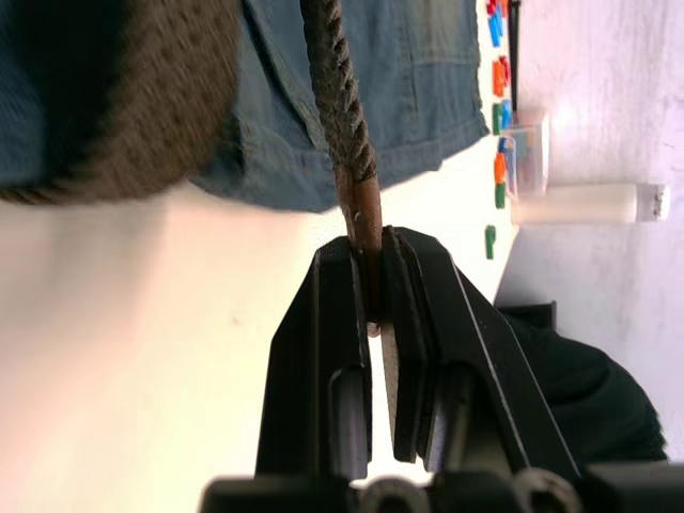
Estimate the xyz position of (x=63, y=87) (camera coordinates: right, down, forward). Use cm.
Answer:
(-6.1, -3.6, 9.3)

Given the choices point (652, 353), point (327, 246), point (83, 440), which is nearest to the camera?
point (327, 246)

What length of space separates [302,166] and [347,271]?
0.111m

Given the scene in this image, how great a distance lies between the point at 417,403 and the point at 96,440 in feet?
0.332

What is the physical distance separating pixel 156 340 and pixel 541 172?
0.681 metres

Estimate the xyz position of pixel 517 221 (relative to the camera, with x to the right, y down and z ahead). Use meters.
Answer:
(0.329, -0.049, 0.770)

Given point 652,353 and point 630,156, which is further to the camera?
point 652,353

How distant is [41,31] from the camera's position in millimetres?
90

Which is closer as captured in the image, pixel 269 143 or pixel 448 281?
pixel 448 281

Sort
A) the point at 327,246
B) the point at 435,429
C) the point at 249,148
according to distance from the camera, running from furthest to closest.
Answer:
1. the point at 249,148
2. the point at 327,246
3. the point at 435,429

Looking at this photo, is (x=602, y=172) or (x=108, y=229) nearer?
(x=108, y=229)

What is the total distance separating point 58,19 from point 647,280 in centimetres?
97.2

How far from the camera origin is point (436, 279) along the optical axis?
71 mm

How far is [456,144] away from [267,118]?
0.276 metres

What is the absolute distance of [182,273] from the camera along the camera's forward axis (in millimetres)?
141

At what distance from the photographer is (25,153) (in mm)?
93

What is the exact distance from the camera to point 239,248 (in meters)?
0.163

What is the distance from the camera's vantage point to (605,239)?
2.597ft

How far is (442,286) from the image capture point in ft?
0.228

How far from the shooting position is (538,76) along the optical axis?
2.302 feet

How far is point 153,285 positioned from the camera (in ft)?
0.433

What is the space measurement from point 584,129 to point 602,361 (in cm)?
39.5

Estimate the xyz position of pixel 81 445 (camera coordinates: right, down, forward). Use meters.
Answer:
(-0.070, 0.054, 0.114)
